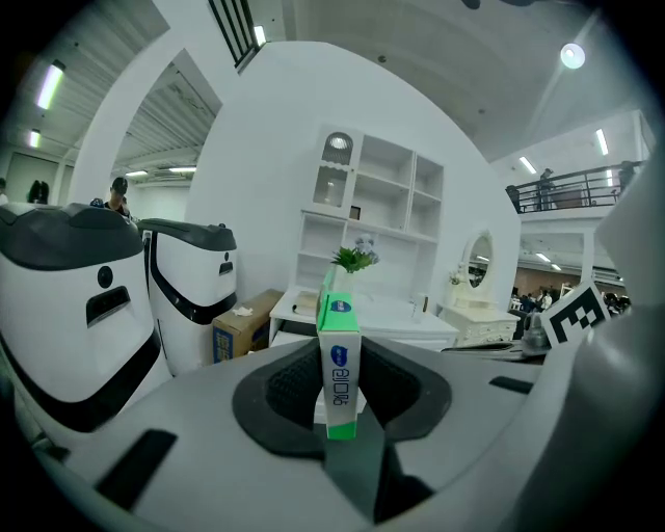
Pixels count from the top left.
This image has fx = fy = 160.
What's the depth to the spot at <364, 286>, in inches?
The spot at <364, 286> sits about 50.2 in away.
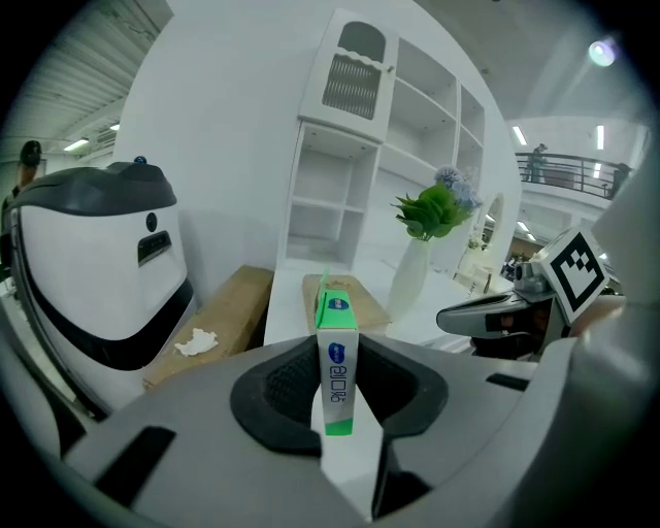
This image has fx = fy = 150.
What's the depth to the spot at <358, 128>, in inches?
The spot at <358, 128> sits about 16.3 in away.
